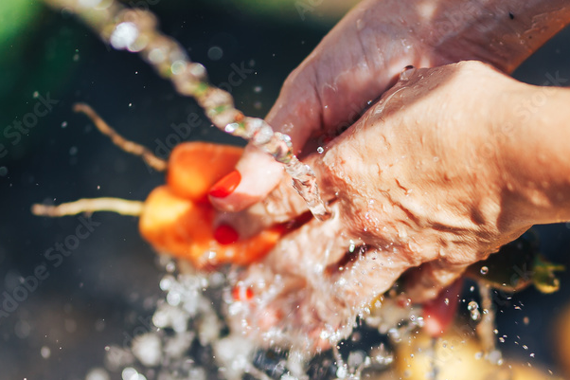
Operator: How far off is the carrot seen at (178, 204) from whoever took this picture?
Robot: 33cm
